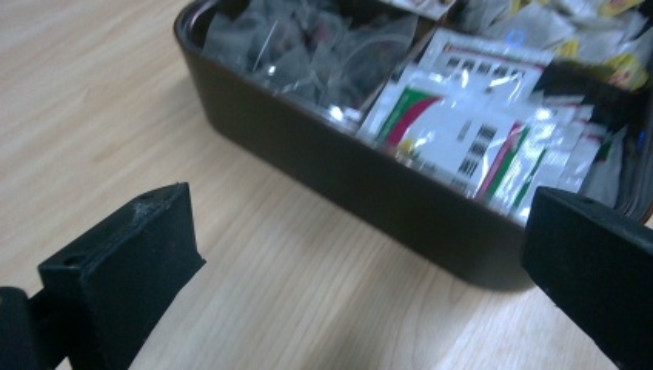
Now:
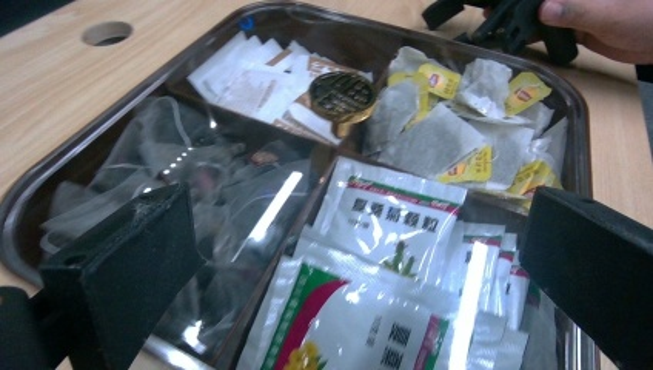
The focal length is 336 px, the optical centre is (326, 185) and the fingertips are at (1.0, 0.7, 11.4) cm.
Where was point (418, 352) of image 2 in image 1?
[500, 146]
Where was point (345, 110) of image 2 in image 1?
out of view
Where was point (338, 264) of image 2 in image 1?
[437, 87]
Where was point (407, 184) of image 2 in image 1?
[498, 49]
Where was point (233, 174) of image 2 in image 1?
[345, 35]
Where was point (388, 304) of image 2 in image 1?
[479, 112]
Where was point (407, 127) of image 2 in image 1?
[499, 17]
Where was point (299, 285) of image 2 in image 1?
[401, 102]
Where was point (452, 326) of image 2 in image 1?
[532, 131]
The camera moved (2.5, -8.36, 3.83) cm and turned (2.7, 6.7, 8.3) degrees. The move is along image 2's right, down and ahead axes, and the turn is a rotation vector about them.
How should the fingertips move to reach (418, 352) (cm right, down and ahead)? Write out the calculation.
Same point in image 1: (500, 146)
Lens distortion: small
Without the rotation = (500, 146) rotated by (-2.7, -6.7, -8.3) degrees = (446, 143)
Shift in y = 143 - 352 = -209 px
Pixels from centre = 143 - 185 = -42 px
Depth = (focal length * move down - pixels from centre * move ahead) / shift = (336 * (-8.36) - (-42) * 3.83) / (-209) = (-2808.96 - (-160.86)) / (-209) = -2648.1 / (-209) = 12.7 cm
Right of the camera = (x - centre x) * depth / focal length = (418 - 326) * 12.7 / 336 = 3.5 cm
Down from the camera = (y - centre y) * depth / focal length = (352 - 185) * 12.7 / 336 = 6.3 cm
From the fingertips = (right, down, depth) - fingertips = (3.5, 6.3, 12.7) - (1.0, 0.7, 11.4) = (2.5, 5.6, 1.3) cm
Would closing now pinch that exact spot? no
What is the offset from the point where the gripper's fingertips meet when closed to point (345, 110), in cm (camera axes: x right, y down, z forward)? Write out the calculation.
Same point in image 1: out of view, so can't triangulate
Depth ~ 15.0 cm
Right of the camera = (x - centre x) * depth / focal length = (345 - 326) * 15.0 / 336 = 0.8 cm
Down from the camera = (y - centre y) * depth / focal length = (110 - 185) * 15.0 / 336 = -3.3 cm
From the fingertips = (right, down, depth) - fingertips = (0.8, -3.3, 15.0) - (1.0, 0.7, 11.4) = (-0.2, -4.0, 3.6) cm
Would closing now pinch that exact spot? no
